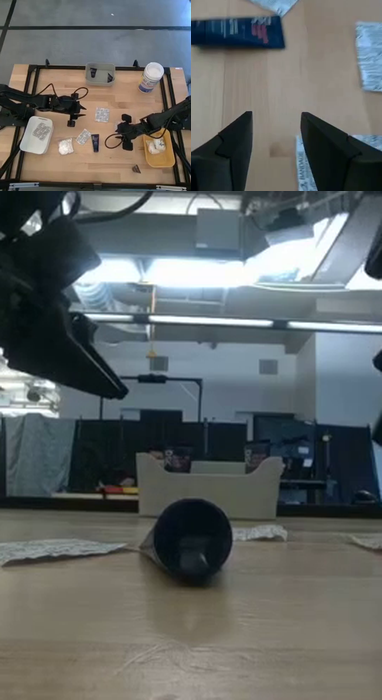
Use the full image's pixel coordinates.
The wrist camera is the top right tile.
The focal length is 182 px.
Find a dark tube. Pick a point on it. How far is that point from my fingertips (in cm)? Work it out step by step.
Where the fingertips would meet: pixel (279, 120), depth ≈ 10.9 cm
Dark tube: pixel (236, 32), depth ≈ 19.1 cm
Forward = object depth − fingertip depth = 19.1 − 10.9 = 8.2 cm
Right of the fingertips ≈ -3.8 cm
Down from the fingertips ≈ -7.8 cm
Total distance = √(forward² + right² + down²) = √(8.2² + (-3.8)² + (-7.8)²) = 11.9 cm
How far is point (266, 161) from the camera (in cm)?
16.3
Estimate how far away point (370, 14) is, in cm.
21.1
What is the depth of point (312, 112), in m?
0.176
